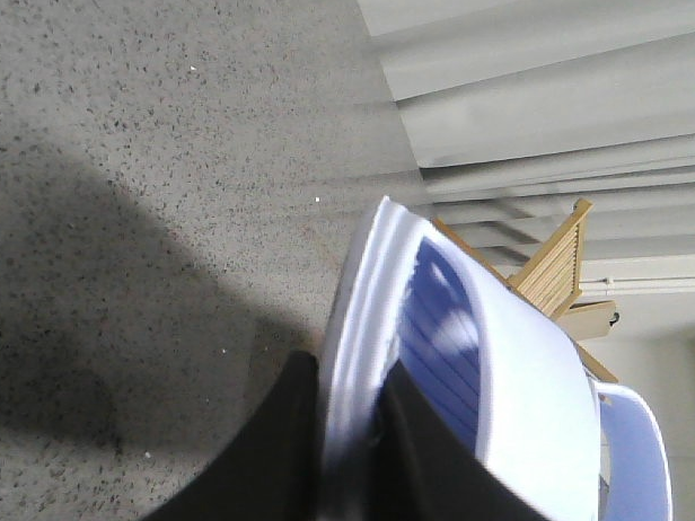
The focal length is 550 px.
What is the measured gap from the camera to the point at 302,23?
18.49 inches

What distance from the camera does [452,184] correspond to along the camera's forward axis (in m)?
1.039

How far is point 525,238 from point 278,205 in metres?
0.916

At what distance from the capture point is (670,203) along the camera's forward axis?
103.3 centimetres

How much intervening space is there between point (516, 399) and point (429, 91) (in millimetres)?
710

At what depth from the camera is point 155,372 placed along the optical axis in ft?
0.875

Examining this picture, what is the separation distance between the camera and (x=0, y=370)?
0.190m

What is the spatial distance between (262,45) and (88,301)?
0.788 feet

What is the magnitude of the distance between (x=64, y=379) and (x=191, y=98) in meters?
0.163

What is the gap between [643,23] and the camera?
0.656 meters

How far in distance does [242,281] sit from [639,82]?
67.1 cm

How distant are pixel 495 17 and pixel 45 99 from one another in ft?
2.028

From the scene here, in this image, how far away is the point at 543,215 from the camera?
3.679 feet

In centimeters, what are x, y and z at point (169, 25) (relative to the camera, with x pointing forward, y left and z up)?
(28.9, 9.3, 12.3)

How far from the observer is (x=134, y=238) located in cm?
25.7

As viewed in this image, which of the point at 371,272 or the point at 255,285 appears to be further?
the point at 255,285

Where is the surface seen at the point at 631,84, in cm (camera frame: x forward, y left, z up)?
(76.4, -39.0, 24.3)

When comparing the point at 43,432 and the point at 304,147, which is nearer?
the point at 43,432

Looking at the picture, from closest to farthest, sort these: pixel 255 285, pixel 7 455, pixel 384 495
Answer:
pixel 384 495 < pixel 7 455 < pixel 255 285

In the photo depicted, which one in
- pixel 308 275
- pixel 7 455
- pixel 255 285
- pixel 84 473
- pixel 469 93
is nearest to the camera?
pixel 7 455

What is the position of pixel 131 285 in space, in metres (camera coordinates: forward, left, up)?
(0.253, 0.098, -0.011)

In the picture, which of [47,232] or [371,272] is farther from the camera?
[47,232]

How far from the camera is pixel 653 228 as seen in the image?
1116 mm
